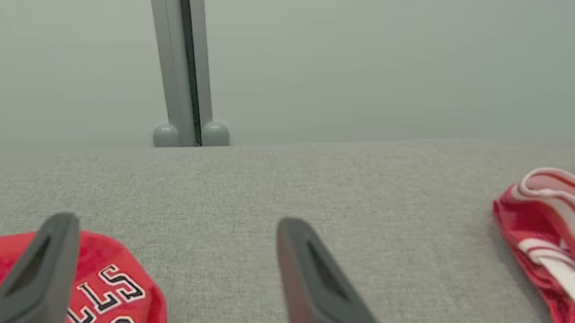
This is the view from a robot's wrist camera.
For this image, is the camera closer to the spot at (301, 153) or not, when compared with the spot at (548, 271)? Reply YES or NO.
NO

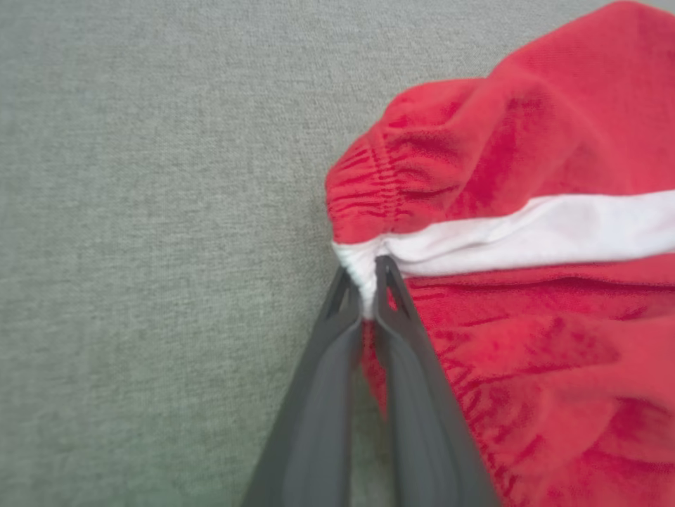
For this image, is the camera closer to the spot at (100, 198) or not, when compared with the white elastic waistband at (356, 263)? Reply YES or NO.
NO

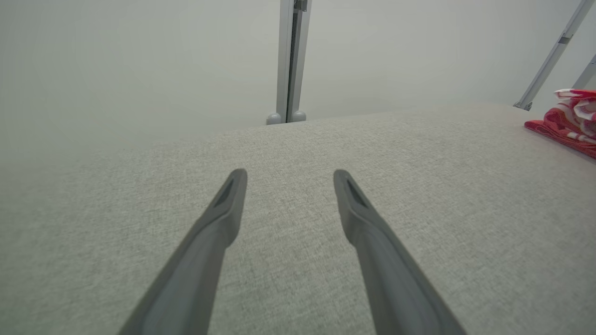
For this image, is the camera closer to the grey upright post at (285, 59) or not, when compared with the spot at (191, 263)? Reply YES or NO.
NO

